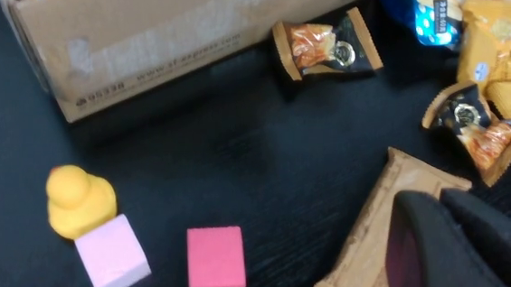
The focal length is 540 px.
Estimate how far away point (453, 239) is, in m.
0.09
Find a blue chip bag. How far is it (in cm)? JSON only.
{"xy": [431, 13], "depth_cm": 46.2}
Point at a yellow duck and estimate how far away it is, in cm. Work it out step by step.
Position in the image: (81, 198)
Edges: (48, 204), (115, 198)
Apparent span = √((115 − 48)² + (204 − 198)²) = 67 px
True span ≈ 4.6 cm
Distance from the camera = focal length × true span / apparent span = 540 × 4.6 / 67 = 37.1 cm
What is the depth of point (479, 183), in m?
0.43
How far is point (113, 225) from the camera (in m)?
0.37
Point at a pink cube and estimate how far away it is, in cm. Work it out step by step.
Position in the image: (216, 268)
Edges: (188, 264), (244, 261)
Apparent span = √((244 − 188)² + (264 − 261)²) = 56 px
True span ≈ 3.7 cm
Distance from the camera = focal length × true span / apparent span = 540 × 3.7 / 56 = 35.7 cm
